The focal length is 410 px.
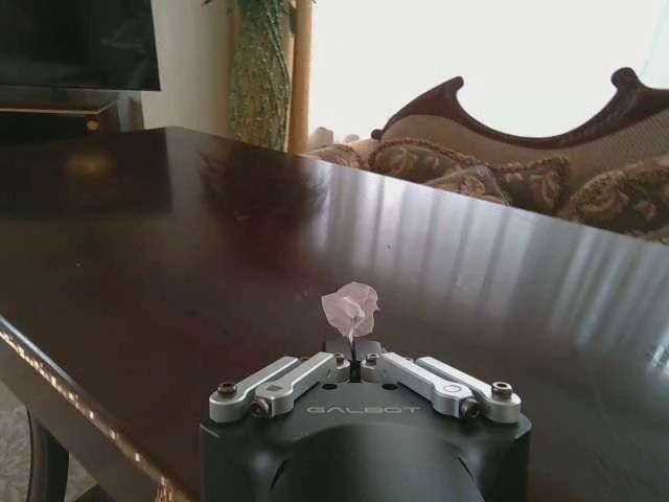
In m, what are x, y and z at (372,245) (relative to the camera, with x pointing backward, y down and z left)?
(-0.364, -0.008, -0.038)

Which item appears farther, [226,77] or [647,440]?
[226,77]

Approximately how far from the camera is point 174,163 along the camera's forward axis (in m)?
0.547

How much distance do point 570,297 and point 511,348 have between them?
9.6 centimetres

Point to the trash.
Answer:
[351,307]

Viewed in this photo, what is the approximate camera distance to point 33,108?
192.8 centimetres

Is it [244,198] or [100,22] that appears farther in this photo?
[100,22]

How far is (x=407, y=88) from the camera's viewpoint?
2295 millimetres

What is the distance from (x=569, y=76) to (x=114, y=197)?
209.3cm

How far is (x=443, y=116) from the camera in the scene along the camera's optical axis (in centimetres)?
165.7

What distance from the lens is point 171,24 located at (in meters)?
2.330

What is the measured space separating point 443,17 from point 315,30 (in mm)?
819

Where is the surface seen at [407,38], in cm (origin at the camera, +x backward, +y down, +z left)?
(-220.5, -117.1, -41.7)

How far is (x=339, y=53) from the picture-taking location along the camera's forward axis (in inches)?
97.29

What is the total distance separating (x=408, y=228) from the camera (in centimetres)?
40.6

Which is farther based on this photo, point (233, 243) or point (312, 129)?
point (312, 129)

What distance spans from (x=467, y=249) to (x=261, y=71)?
6.013 feet

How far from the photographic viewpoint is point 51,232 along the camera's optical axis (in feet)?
1.099
